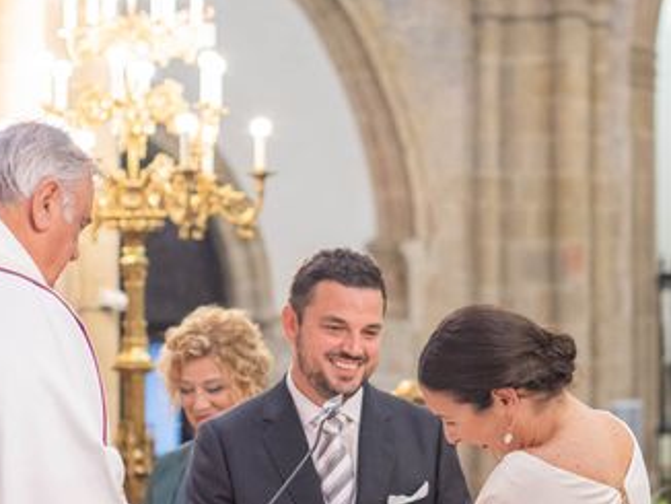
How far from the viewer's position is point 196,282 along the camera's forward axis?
14.4 metres

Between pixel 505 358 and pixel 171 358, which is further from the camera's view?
pixel 171 358

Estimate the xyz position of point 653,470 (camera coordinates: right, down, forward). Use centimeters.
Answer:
(228, 157, 1449)

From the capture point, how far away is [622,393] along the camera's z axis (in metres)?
14.3

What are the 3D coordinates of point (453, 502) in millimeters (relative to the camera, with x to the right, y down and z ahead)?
(225, 477, 3846)

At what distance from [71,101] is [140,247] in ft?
2.65

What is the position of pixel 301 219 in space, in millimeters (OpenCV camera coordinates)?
(-229, -223, 13754)

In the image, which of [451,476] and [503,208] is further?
[503,208]

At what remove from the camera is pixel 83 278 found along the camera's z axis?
7.44m

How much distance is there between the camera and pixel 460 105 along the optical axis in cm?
1377

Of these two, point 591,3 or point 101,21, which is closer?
point 101,21

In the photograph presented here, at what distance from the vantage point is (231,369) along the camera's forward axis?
15.7 ft

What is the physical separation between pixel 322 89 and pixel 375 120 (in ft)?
1.38

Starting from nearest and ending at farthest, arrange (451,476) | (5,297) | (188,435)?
(5,297), (451,476), (188,435)

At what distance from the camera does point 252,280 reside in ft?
45.6

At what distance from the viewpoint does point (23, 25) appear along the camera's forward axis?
604cm

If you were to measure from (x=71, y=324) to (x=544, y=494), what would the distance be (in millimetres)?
803

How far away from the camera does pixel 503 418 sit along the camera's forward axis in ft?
10.7

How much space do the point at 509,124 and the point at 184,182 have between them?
6.32m

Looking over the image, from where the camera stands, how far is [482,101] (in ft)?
45.0

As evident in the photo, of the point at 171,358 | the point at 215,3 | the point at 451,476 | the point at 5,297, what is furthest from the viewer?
the point at 215,3

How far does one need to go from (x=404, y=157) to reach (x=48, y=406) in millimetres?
10495

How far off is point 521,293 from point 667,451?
339 cm
